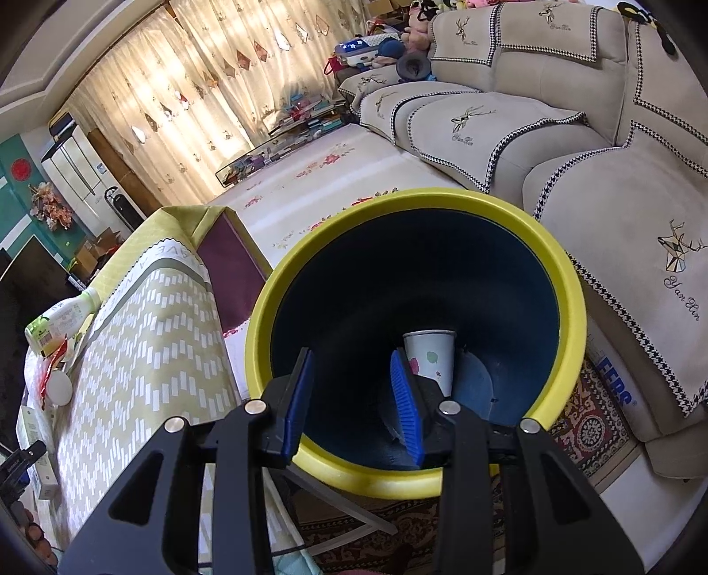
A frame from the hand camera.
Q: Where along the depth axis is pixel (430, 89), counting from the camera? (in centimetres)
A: 115.2 centimetres.
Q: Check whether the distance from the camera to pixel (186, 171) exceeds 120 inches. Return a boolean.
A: False
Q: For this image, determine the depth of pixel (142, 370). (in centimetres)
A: 15.1 centimetres.
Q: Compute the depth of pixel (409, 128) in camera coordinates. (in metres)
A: 1.048 metres.
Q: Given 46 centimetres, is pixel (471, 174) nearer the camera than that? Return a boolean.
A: False
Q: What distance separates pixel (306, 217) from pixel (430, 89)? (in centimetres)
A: 100.2 centimetres.
